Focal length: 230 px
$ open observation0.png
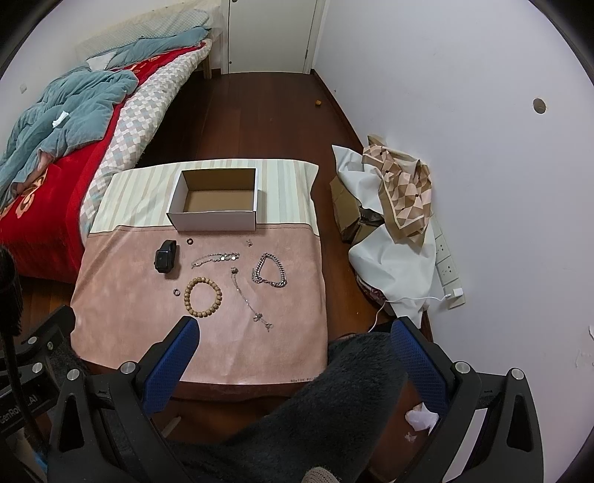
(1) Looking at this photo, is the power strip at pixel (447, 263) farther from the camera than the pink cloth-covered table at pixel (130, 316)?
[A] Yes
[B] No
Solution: A
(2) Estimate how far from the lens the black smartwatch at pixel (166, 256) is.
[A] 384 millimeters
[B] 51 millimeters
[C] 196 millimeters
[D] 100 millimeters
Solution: A
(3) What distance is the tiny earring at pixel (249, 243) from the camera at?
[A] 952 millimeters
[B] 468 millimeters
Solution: B
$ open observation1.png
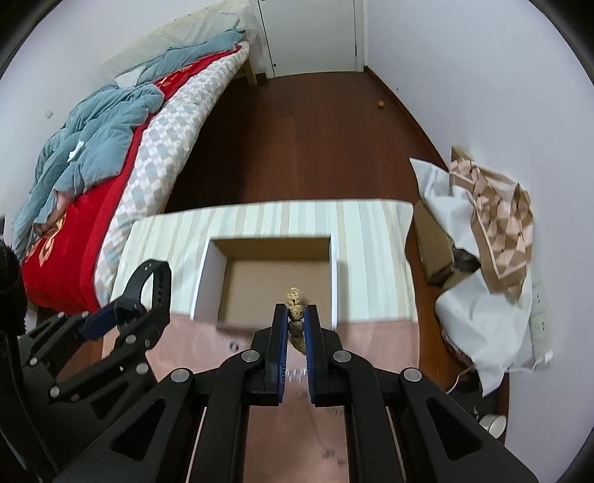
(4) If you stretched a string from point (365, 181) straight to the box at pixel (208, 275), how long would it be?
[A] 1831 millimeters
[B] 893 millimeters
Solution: B
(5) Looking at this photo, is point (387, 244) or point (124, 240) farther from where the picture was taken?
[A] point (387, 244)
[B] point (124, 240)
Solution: B
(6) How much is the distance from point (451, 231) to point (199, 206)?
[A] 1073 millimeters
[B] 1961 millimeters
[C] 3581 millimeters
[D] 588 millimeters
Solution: A
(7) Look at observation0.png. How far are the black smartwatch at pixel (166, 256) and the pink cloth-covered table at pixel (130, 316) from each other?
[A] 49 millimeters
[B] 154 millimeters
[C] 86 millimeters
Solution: B
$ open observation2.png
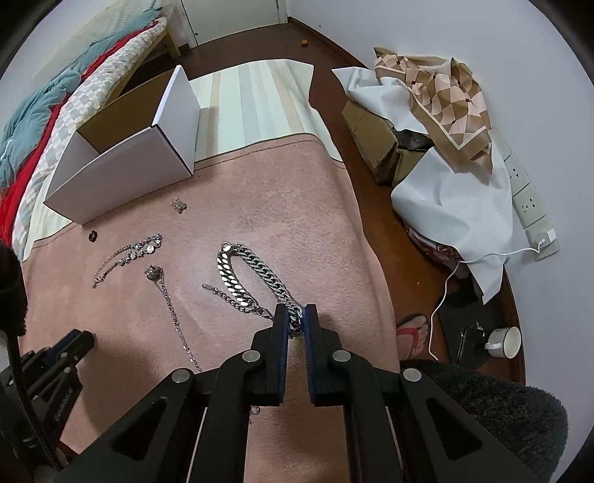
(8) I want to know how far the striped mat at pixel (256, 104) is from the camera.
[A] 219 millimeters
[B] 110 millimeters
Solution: A
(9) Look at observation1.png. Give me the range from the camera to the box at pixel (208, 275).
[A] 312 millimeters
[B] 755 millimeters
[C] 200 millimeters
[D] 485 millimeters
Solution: A
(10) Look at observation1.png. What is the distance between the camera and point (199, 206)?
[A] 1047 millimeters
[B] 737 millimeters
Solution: A
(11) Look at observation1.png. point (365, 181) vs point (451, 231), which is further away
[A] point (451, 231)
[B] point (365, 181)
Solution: B
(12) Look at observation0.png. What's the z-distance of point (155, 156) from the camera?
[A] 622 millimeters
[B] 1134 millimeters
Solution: B
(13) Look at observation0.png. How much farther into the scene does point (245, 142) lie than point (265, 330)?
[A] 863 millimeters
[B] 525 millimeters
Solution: A
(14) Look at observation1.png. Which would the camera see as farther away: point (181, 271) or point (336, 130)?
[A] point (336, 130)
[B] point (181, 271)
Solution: A
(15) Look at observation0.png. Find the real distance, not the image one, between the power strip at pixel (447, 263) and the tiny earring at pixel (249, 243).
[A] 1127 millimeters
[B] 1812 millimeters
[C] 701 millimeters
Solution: C
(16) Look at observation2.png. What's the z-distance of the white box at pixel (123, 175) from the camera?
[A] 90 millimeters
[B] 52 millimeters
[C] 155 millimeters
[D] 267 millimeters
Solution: C
